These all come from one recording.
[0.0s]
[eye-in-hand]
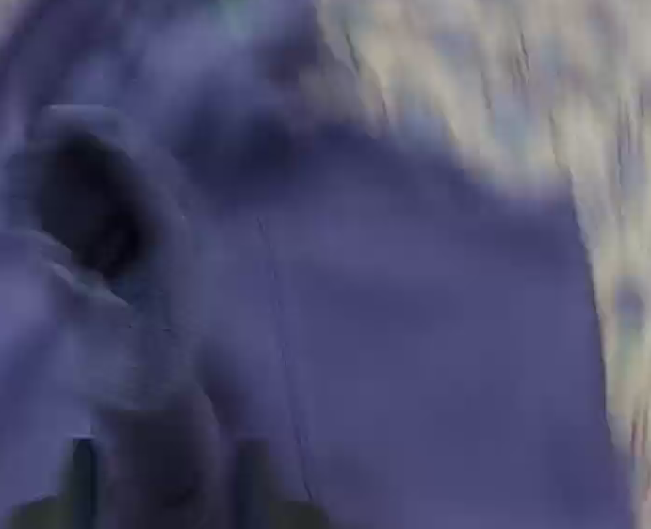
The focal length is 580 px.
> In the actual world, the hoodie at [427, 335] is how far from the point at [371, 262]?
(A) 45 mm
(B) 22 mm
A
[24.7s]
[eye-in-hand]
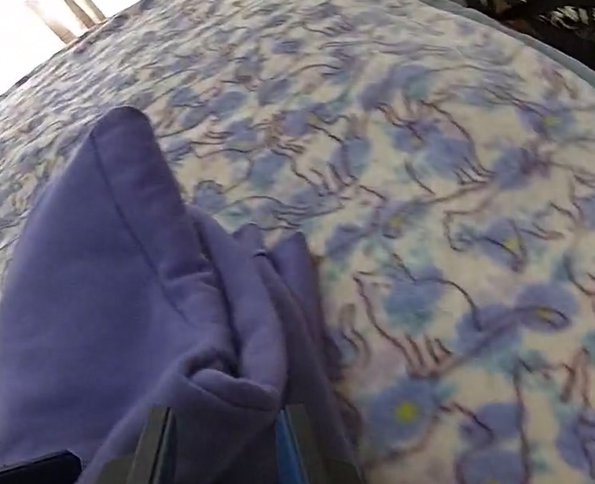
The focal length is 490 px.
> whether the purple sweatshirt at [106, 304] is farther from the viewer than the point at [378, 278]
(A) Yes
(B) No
B
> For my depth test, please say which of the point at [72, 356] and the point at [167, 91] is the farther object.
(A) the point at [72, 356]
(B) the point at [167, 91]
B
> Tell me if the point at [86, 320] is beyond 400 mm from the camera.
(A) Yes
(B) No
B
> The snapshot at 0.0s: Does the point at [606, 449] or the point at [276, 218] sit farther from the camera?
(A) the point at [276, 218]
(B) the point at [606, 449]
A
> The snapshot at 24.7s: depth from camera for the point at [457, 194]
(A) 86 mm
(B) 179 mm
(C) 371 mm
C
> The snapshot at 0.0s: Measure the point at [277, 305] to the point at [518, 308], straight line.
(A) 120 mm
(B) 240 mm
A
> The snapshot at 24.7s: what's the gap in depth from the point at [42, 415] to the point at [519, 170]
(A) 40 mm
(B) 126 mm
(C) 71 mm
B
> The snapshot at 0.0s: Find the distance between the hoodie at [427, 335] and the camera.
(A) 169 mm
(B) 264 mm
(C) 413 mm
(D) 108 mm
B
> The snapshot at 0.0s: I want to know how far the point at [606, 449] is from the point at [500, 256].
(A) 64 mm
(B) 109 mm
B
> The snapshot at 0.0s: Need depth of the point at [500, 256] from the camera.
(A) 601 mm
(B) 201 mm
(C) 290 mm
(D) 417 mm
C
